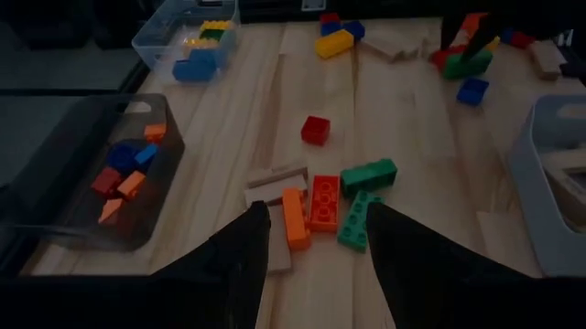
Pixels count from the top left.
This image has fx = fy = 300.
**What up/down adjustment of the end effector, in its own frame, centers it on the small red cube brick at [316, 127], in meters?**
Shift 0.032 m down.

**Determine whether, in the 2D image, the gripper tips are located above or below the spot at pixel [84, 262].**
The gripper tips appear above the spot at pixel [84, 262] in the 2D image.

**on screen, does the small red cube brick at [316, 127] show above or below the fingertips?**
In the picture, the small red cube brick at [316, 127] is above the fingertips.

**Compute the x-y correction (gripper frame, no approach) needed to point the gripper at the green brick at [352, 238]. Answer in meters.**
In the end effector's frame, pointing the fingers straight at the green brick at [352, 238] calls for a shift of 0.050 m right and 0.122 m down.

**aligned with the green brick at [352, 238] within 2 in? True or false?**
False.

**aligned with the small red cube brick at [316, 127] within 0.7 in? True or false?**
False.

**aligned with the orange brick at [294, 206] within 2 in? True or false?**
False.

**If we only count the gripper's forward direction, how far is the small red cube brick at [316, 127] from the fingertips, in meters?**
0.304 m or so.

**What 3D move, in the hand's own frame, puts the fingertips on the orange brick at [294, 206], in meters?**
You'd move 0.012 m left, 0.098 m down and 0.197 m forward.

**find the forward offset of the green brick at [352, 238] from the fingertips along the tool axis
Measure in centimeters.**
17.1 cm or so.

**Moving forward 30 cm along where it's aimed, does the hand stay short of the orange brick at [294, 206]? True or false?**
False.

